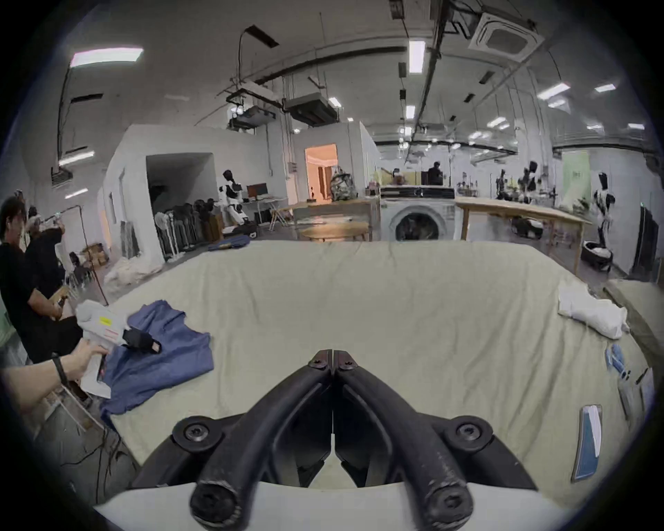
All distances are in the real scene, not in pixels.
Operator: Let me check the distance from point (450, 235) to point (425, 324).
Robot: The distance is about 1.26 m.
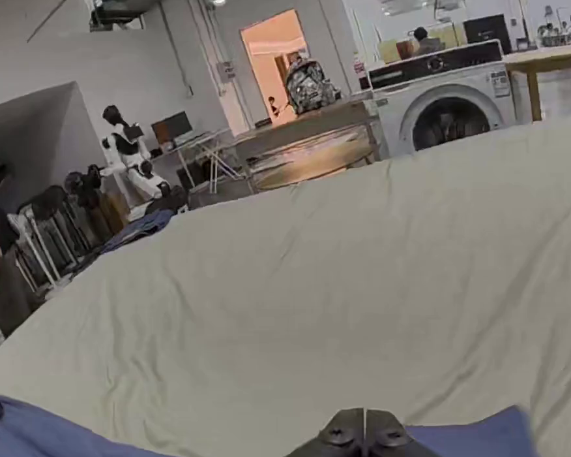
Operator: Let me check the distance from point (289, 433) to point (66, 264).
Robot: The distance is about 5.38 m.
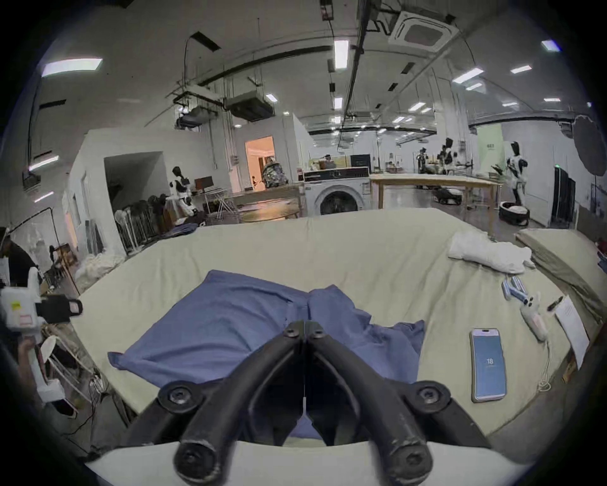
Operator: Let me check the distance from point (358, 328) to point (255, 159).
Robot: The distance is about 7.25 m.
